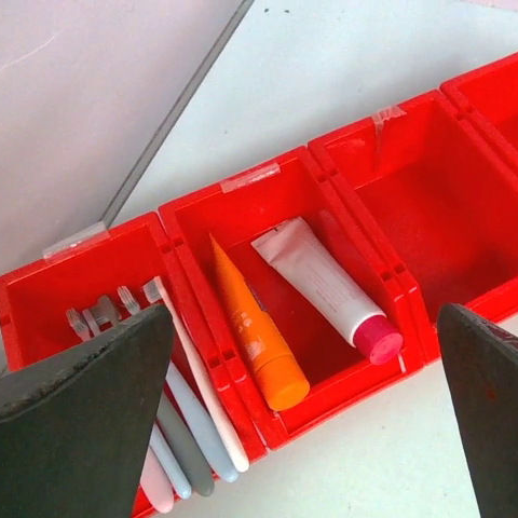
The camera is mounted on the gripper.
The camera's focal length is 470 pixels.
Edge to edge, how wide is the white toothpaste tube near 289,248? 32 mm
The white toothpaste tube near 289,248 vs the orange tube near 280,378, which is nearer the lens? the orange tube
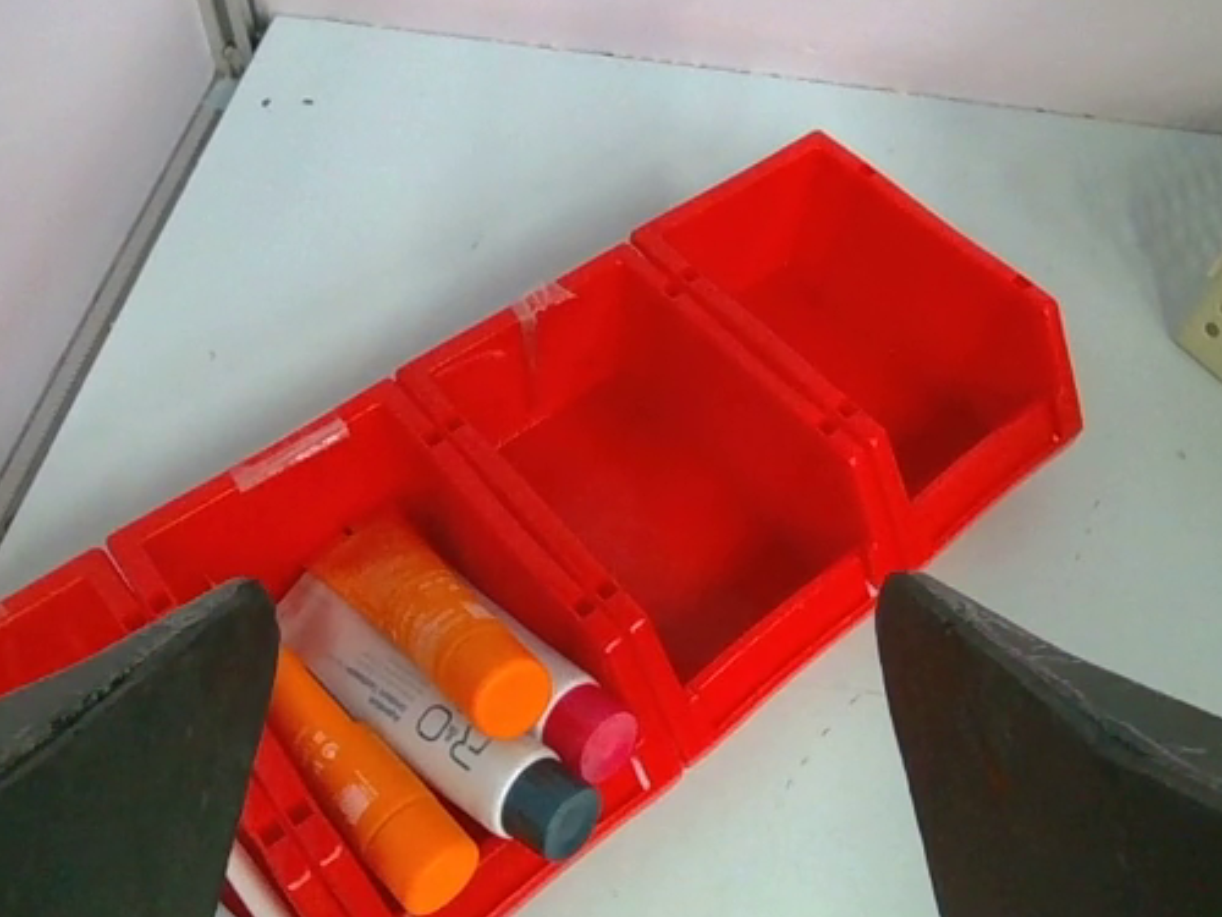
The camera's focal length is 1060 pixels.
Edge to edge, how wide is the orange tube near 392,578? 30 mm
